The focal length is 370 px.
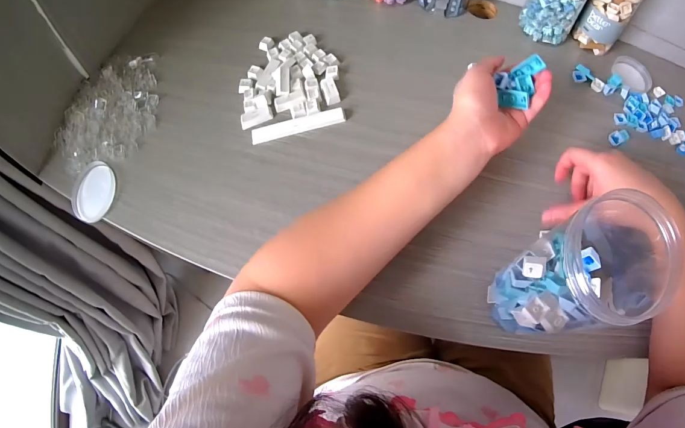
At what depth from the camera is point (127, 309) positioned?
884 mm

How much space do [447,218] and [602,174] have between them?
0.554 ft

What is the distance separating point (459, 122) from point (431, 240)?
5.15 inches

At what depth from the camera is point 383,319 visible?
0.365 m

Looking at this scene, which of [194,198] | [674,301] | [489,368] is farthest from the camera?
[489,368]

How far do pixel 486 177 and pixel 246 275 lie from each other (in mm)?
277

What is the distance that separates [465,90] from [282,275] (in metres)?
0.232

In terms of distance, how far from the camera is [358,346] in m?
0.484

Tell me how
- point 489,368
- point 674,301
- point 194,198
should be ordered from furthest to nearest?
1. point 489,368
2. point 194,198
3. point 674,301

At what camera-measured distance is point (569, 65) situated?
0.435 m

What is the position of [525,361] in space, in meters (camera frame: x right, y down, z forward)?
(0.258, 0.232, 0.477)

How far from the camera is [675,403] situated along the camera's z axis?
0.698ft

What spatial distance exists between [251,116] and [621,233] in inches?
16.48

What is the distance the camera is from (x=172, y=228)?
405 mm

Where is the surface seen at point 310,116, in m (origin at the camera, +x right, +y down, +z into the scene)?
(-0.040, -0.114, 0.431)

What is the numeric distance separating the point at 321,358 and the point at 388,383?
122 millimetres

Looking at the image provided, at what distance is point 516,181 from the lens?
1.269ft

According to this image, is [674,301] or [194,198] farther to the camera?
[194,198]

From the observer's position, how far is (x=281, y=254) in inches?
12.07

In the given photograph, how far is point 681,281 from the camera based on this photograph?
0.230 meters

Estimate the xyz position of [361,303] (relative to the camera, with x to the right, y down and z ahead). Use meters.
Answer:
(0.017, 0.093, 0.377)

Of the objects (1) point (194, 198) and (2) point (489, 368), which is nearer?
(1) point (194, 198)
